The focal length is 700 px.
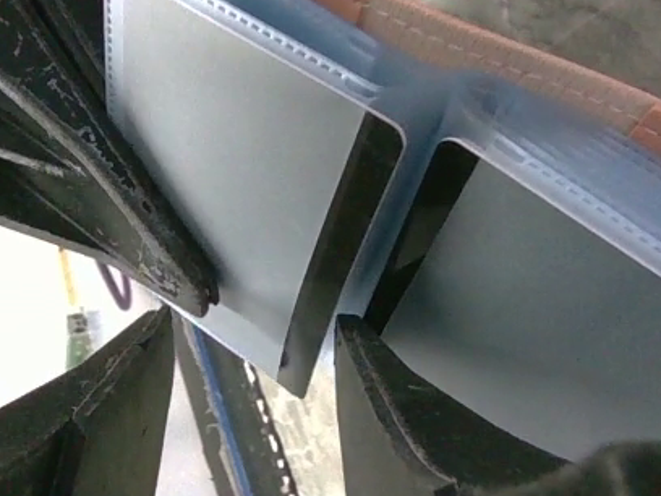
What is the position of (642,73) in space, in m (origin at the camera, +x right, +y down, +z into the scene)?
(0.064, -0.036, 0.150)

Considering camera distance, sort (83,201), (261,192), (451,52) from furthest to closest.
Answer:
(83,201)
(261,192)
(451,52)

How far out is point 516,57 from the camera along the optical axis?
4.03 inches

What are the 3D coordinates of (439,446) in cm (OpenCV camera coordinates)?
(1.2, 2.2, 7.8)

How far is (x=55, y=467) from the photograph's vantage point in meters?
0.07

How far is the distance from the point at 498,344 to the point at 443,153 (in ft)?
0.12

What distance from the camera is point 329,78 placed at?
10.2 centimetres

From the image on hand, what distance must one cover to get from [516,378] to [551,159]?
0.137 ft

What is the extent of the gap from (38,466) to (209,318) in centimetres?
9.2

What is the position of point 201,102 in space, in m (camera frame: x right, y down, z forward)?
(-0.022, -0.025, 0.119)

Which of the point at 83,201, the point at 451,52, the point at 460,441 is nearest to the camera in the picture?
the point at 460,441

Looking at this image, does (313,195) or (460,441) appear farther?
(313,195)

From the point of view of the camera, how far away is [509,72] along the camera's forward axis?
0.10 m

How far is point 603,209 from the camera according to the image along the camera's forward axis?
0.323ft

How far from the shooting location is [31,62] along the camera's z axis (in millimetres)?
130

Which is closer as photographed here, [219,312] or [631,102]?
[631,102]

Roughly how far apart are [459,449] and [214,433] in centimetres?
37.9

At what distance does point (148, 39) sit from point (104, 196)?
1.55 inches

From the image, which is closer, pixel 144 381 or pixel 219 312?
pixel 144 381

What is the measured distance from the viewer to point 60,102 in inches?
5.19

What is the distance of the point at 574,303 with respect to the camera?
110mm

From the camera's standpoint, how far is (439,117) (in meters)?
0.10

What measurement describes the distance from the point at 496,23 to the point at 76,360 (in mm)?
900
